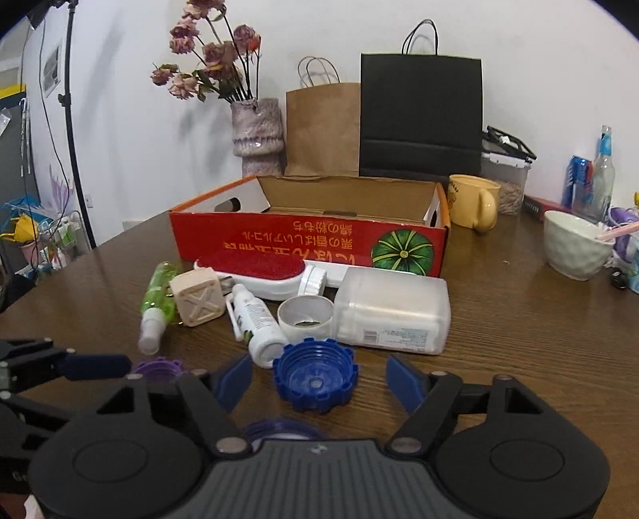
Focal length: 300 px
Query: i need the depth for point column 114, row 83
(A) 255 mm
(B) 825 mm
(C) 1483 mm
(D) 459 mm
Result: (B)
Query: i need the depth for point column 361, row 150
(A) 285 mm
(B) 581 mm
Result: (B)
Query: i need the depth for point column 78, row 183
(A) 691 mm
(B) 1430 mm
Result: (A)
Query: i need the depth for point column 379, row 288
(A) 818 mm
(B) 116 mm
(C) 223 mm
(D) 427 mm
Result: (C)
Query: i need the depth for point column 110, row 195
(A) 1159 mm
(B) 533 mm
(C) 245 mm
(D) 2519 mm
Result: (A)
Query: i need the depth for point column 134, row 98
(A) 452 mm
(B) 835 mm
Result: (B)
